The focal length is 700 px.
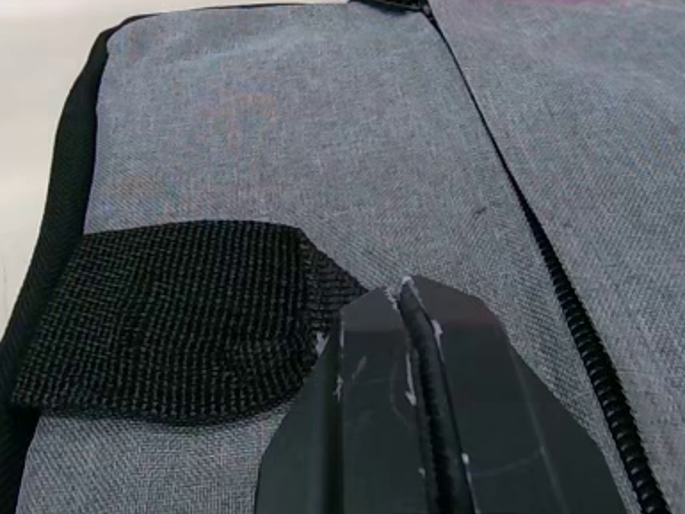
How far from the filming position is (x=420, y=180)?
0.138 meters

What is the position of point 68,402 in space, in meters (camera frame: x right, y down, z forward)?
(-0.042, 0.022, 0.106)

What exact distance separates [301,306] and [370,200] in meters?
0.030

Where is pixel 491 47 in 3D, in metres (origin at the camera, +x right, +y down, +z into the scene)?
(0.037, -0.052, 0.173)

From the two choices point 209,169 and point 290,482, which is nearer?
point 290,482

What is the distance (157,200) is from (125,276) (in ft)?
0.074

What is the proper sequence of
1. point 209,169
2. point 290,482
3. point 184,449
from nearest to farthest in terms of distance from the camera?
point 290,482 → point 184,449 → point 209,169

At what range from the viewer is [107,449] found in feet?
0.339

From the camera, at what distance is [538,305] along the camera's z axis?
111 mm

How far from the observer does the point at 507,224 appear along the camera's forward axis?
0.413 feet

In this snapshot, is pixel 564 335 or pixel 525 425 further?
pixel 564 335

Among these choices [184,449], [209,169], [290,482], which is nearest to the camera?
[290,482]

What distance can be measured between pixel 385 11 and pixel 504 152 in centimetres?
7.8

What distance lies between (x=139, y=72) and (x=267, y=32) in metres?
0.037

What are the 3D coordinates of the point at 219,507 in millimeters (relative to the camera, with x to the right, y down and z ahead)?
(-17, 34, 95)

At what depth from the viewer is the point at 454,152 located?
14.3 centimetres

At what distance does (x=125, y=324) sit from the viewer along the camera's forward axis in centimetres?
11.6

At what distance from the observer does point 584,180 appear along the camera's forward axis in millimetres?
131

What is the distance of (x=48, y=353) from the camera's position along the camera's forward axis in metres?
0.111

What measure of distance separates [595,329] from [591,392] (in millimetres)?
12

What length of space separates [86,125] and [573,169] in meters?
0.108

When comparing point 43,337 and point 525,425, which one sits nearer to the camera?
point 525,425

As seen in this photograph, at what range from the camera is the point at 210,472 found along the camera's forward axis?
0.099 metres
